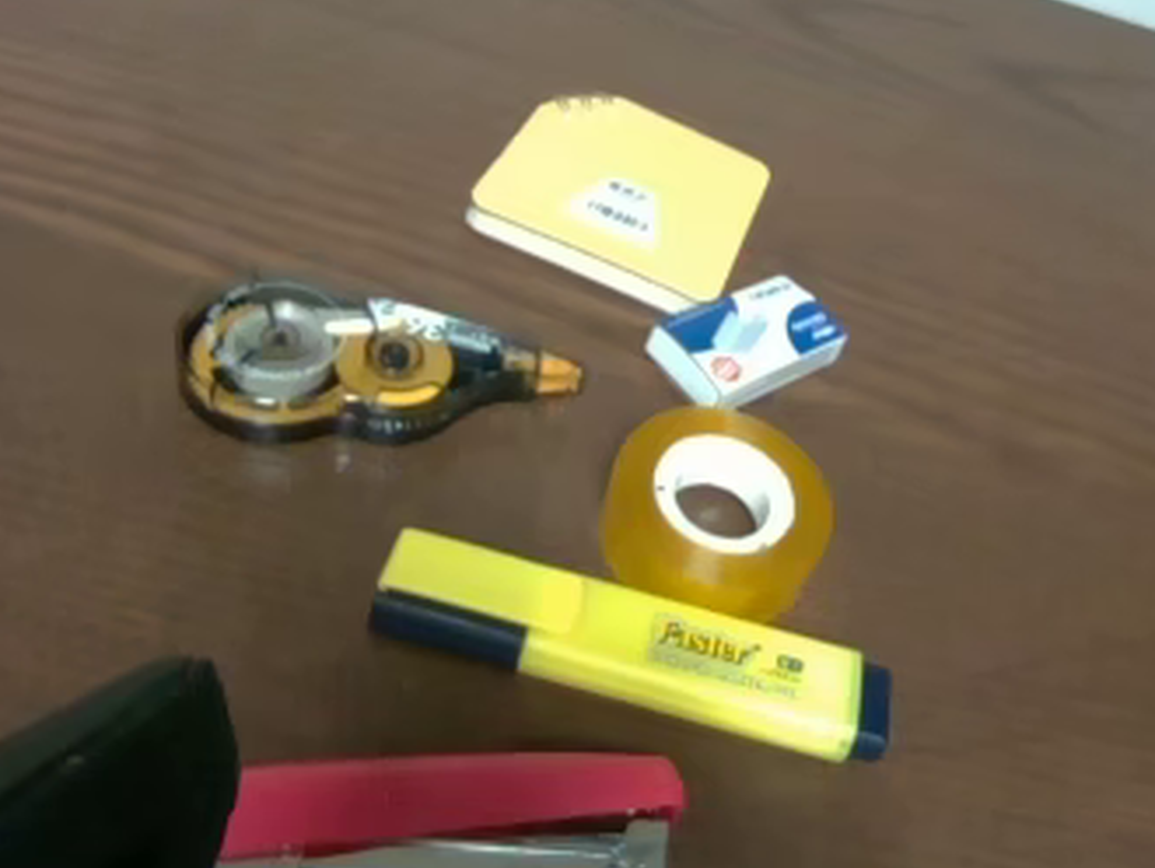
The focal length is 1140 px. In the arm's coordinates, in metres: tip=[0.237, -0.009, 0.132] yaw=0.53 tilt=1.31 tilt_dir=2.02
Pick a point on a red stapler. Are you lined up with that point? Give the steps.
Red stapler: at (502, 845)
Where the gripper would land if it went straight down: below the image
Error right in the image ≈ -0.007 m
Error up in the image ≈ 0.043 m
Image right, in the arm's axes = (cos(yaw), sin(yaw)) = (cos(0.53), sin(0.53)) = (0.863, 0.506)
Image up, in the arm's axes = (-sin(yaw), cos(yaw)) = (-0.506, 0.863)
Move = error right × image right + error up × image up = -0.007 × (0.863, 0.506) + 0.043 × (-0.506, 0.863) = (-0.028, 0.034) m
Target = tip + move = (0.237, -0.009) + (-0.028, 0.034) = (0.209, 0.025) m
Distance to move = √((-0.028)² + 0.034²) = 0.044 m
Lined up (within 0.02 m)? 0.044 ≥ 0.02, so no
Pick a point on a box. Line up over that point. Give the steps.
Box: at (757, 337)
Where the gripper would land if it went straight down: below the image
Error right in the image ≈ 0.041 m
Error up in the image ≈ 0.193 m
Image right, in the arm's axes = (cos(yaw), sin(yaw)) = (cos(0.53), sin(0.53)) = (0.863, 0.506)
Image up, in the arm's axes = (-sin(yaw), cos(yaw)) = (-0.506, 0.863)
Move = error right × image right + error up × image up = 0.041 × (0.863, 0.506) + 0.193 × (-0.506, 0.863) = (-0.062, 0.187) m
Target = tip + move = (0.237, -0.009) + (-0.062, 0.187) = (0.175, 0.178) m
Distance to move = √((-0.062)² + 0.187²) = 0.197 m
Already lined up (within 0.02 m)? 0.197 ≥ 0.02, so no
